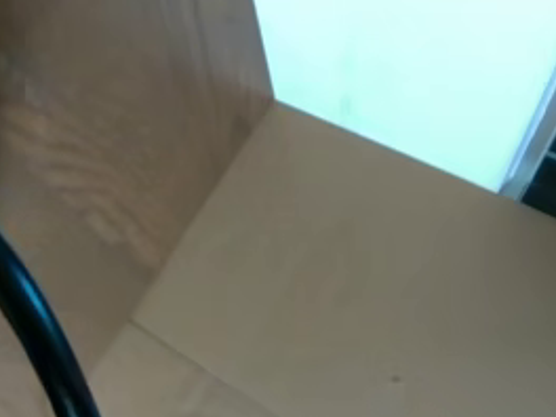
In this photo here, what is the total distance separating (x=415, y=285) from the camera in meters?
0.95

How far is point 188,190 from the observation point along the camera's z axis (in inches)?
37.87

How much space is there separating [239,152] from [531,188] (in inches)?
16.04

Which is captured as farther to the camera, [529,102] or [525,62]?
[529,102]

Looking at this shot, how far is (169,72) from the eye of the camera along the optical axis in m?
0.77

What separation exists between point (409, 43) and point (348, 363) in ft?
1.34

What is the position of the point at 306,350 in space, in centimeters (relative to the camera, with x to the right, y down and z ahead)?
(3.5, 19.1, 93.3)

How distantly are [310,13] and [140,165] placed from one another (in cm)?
27.1

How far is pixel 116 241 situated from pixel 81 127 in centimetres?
21.9

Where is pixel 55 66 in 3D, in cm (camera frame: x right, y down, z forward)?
(-19.7, -12.6, 58.6)

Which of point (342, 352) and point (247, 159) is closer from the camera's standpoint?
point (342, 352)

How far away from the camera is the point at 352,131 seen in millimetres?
1048

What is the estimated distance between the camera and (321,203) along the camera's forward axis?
1.01m

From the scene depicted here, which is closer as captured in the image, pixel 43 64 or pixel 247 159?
pixel 43 64

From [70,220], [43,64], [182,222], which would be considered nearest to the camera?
[43,64]

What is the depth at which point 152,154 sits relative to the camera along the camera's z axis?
82.2 centimetres

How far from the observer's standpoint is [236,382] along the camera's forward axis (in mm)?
930

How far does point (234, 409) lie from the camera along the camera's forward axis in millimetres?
917

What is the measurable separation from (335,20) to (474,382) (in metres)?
0.47

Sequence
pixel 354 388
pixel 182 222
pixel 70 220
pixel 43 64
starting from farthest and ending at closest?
pixel 182 222
pixel 354 388
pixel 70 220
pixel 43 64

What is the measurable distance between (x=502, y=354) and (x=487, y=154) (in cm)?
25.0

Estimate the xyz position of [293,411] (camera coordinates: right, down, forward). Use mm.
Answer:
(18, 266, 905)

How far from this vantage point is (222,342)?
95.3 cm
